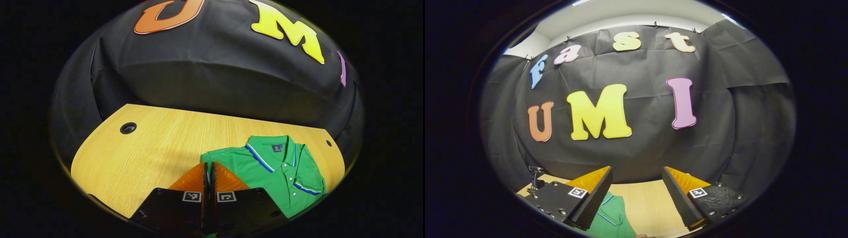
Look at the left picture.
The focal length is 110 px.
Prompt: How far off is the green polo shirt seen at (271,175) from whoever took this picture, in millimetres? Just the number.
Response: 158

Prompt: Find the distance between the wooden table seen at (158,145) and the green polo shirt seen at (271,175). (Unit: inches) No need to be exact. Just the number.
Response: 10

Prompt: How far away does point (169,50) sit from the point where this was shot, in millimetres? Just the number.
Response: 224

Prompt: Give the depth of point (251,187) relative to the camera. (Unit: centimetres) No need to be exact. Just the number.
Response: 14

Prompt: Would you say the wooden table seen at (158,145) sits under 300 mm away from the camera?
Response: Yes.

